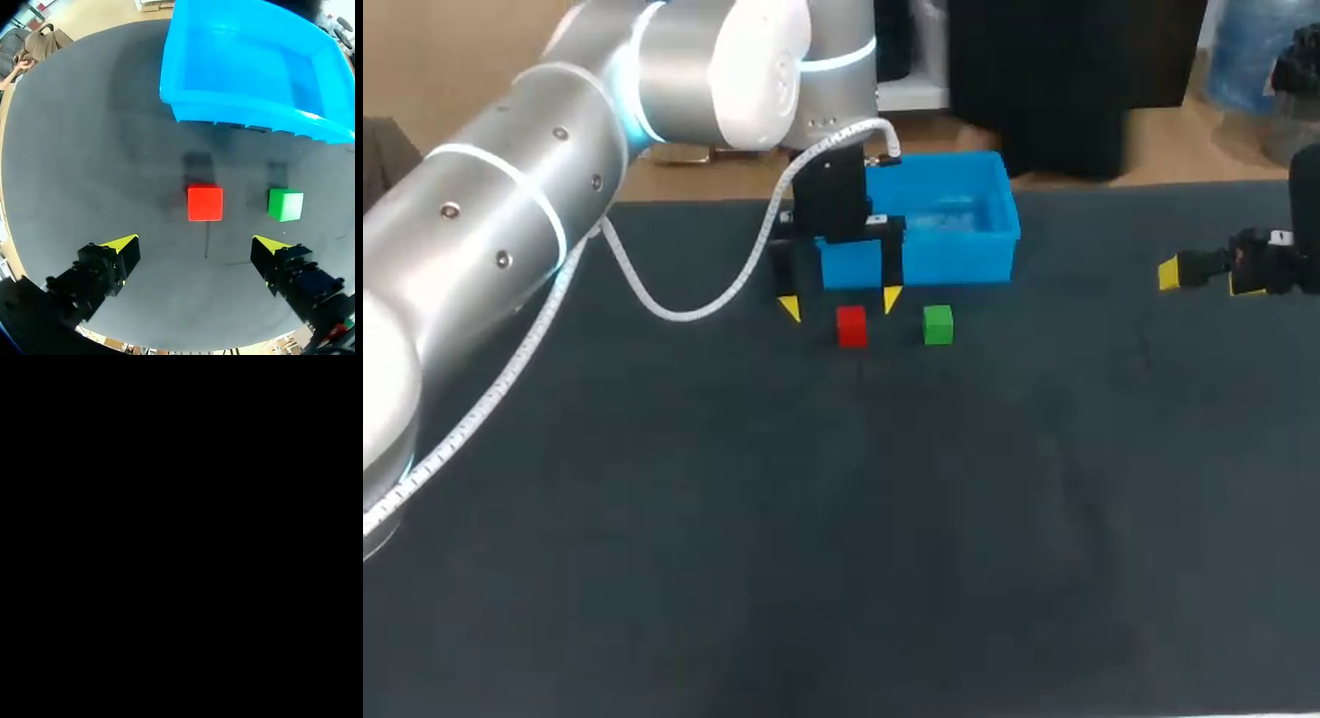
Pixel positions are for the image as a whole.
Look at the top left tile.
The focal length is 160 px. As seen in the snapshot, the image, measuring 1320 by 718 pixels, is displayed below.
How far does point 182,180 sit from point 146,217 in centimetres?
5.6

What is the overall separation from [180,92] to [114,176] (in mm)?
117

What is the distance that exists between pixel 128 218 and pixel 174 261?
72mm

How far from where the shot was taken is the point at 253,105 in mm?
81

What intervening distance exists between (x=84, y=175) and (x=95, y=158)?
2.6 cm

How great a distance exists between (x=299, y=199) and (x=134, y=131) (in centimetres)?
18.7

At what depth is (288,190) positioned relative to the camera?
0.451 ft

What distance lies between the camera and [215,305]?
16.9cm

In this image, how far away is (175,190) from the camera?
158mm

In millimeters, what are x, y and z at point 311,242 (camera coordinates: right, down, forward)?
(196, 97, 151)

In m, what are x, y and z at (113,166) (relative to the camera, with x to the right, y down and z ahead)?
(-0.071, -0.012, 0.161)

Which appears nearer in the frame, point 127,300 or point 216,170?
point 216,170

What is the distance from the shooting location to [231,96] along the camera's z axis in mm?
80

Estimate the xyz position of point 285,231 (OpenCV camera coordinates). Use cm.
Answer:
(13.4, 6.9, 15.3)

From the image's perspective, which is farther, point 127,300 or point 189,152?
point 127,300

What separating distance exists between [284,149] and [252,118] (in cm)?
6.7

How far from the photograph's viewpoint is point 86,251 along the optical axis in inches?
2.66

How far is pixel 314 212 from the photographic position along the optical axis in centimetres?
14.8

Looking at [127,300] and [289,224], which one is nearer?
[289,224]

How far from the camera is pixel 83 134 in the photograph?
0.529 feet

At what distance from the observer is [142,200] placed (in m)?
0.16
